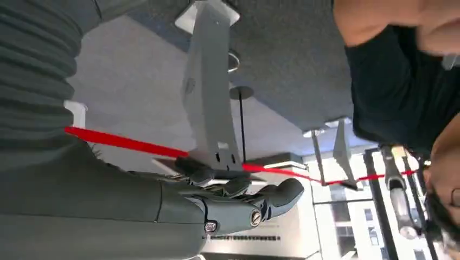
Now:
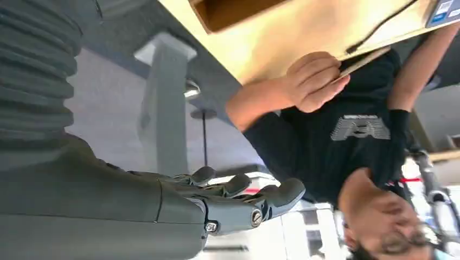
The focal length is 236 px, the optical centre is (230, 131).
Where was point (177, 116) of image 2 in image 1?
[222, 81]
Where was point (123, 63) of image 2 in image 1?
[164, 33]
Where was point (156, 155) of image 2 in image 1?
[203, 118]
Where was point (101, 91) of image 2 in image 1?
[141, 68]
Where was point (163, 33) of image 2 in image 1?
out of view
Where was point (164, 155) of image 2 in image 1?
[211, 119]
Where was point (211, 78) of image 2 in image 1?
[252, 49]
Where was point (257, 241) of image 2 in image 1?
[291, 230]
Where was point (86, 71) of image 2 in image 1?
[127, 44]
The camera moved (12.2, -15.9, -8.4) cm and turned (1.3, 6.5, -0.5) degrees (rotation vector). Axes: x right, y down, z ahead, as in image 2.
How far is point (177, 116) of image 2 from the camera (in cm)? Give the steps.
In image 1: (222, 81)
Lens distortion: small
With the camera's turn undone = (222, 81) rotated by (-1.3, -6.5, 0.5) degrees = (195, 86)
Disparity in y = 86 - 116 = -30 px
Pixels from centre = 86 - 131 = -45 px
Depth = (focal length × move down - pixels from centre × move ahead) / disparity = (236 × (-15.9) - (-45) × (-8.4)) / (-30) = (-3752.4 - 378) / (-30) = -4130.4 / (-30) = 137.7 cm
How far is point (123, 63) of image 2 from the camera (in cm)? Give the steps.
In image 1: (164, 33)
Lens distortion: small
With the camera's turn undone = (164, 33) rotated by (-1.3, -6.5, 0.5) degrees = (136, 35)
Disparity in y = 35 - 63 = -28 px
Pixels from centre = 35 - 131 = -96 px
Depth = (focal length × move down - pixels from centre × move ahead) / disparity = (236 × (-15.9) - (-96) × (-8.4)) / (-28) = (-3752.4 - 806.4) / (-28) = -4558.8 / (-28) = 162.8 cm
